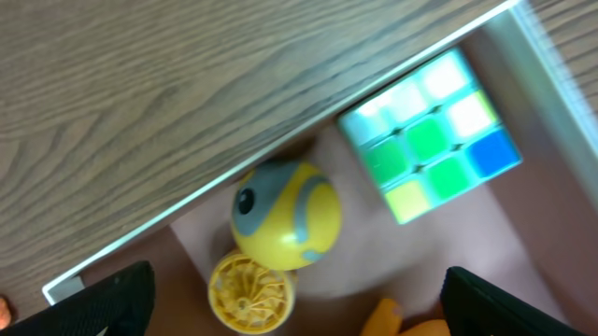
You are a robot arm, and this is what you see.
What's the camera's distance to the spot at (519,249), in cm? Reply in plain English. About 18.3 cm.
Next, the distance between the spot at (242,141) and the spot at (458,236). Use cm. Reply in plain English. Looks like 14.7 cm.
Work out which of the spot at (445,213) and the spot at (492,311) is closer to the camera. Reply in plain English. Should be the spot at (492,311).
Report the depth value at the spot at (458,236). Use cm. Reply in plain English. Its depth is about 18.6 cm.
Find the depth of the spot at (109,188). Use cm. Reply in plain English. Its depth is about 20.6 cm.
